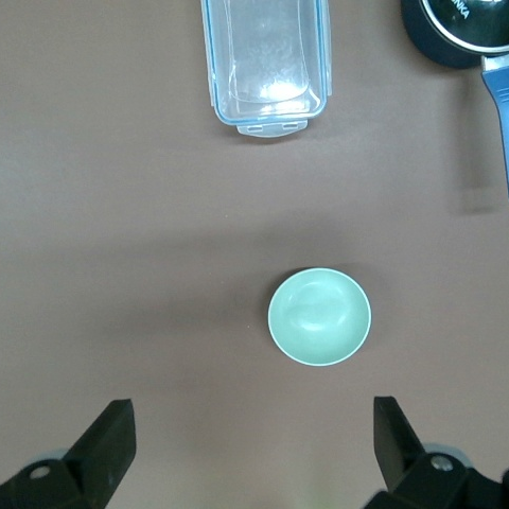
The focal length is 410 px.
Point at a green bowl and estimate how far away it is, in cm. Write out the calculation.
Location: (319, 310)
Endpoints: (268, 317), (370, 317)
Size in pixels = 370 - 268 = 102 px
Real size ≈ 13.8 cm
Distance = focal length × real size / size in pixels = 410 × 13.8 / 102 = 55.5 cm
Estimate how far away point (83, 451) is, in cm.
11.5
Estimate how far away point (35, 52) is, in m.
0.54
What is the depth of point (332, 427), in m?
0.63
